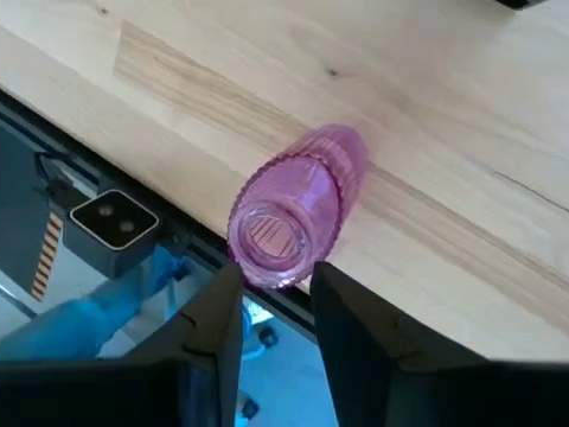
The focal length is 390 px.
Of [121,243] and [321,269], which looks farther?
[121,243]

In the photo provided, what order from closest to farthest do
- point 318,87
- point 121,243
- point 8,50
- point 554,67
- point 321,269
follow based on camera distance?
point 321,269 < point 554,67 < point 318,87 < point 121,243 < point 8,50

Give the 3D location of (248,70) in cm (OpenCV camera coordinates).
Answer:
(-1.9, -7.5, 20.2)

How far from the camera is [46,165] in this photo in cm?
26.6

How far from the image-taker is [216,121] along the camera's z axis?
21.9cm

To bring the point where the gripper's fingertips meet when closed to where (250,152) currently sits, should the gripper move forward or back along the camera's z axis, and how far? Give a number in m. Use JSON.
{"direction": "forward", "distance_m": 0.111}

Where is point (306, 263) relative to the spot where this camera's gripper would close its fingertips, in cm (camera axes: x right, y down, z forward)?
(0.7, -0.3, 0.9)

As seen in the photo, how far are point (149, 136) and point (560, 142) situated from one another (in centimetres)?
21.3

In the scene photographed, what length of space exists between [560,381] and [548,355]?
0.220 metres

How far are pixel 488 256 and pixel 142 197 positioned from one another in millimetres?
204

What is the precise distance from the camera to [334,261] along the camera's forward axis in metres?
0.234

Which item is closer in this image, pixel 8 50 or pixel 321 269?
pixel 321 269

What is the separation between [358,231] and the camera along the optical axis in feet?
0.725

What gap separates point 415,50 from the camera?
0.176m

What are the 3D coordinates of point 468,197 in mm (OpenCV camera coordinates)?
(88, -8, 195)

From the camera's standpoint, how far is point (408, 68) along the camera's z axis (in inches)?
7.06

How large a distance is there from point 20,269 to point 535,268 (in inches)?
80.05

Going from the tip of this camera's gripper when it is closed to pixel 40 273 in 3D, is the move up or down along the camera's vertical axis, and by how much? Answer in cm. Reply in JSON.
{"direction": "down", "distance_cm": 25.4}

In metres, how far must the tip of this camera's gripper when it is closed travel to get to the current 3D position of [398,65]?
0.122

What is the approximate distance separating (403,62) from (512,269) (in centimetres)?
11.6

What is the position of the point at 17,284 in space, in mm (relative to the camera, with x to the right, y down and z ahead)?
(-1304, 345, 1746)

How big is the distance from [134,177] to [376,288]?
173 mm

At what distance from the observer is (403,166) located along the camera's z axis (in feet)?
0.651

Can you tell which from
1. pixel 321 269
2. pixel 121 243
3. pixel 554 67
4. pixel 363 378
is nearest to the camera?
pixel 363 378

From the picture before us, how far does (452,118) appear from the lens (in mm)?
183

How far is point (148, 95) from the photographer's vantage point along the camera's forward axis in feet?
0.741

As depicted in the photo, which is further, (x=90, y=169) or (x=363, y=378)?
(x=90, y=169)
